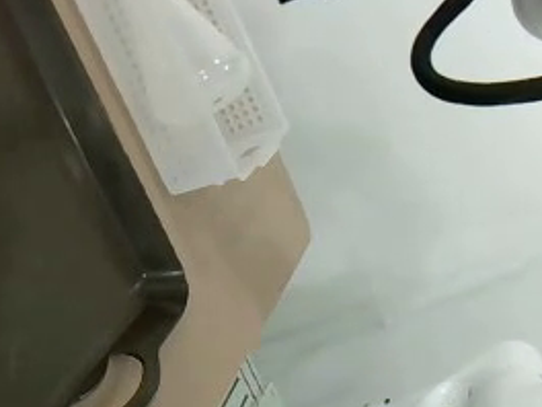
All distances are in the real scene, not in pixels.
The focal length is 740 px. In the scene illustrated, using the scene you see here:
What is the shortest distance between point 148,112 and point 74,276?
209mm

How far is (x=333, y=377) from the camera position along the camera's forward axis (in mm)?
1862

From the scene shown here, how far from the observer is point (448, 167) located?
1631 mm

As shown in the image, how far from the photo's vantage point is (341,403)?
6.144 feet

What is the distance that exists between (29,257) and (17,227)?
0.071ft

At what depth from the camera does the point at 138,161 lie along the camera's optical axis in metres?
0.652

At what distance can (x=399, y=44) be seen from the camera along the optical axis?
1565 millimetres

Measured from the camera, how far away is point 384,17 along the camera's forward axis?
61.05 inches

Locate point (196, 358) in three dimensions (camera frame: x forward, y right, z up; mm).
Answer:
(626, -63, -133)

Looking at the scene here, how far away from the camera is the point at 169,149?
669 millimetres

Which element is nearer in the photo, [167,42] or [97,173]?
[97,173]

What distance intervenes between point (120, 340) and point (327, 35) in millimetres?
1184

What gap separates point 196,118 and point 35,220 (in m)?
0.209

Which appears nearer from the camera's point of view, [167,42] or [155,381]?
[155,381]

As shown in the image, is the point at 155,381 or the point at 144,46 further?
the point at 144,46

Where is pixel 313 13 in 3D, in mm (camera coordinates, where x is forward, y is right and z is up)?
(1580, 95, 410)

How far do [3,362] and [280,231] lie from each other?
0.549 metres

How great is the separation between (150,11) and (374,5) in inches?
39.94

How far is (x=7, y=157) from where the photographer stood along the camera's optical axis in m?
0.475

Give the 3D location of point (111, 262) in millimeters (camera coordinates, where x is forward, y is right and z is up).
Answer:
(551, -119, -44)

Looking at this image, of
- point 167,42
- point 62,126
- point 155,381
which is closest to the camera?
point 155,381

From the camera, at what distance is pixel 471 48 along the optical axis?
150.7cm

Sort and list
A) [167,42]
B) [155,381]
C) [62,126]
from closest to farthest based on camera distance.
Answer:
[155,381], [62,126], [167,42]
